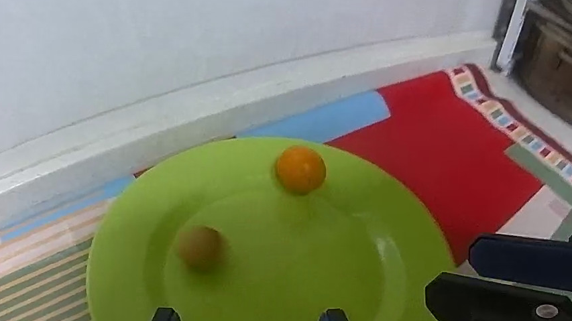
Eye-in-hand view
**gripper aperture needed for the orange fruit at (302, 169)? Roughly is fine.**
4 centimetres

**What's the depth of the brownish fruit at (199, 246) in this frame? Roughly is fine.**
23 centimetres

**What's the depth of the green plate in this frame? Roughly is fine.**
24 centimetres

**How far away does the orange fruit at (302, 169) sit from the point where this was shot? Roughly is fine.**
28 centimetres

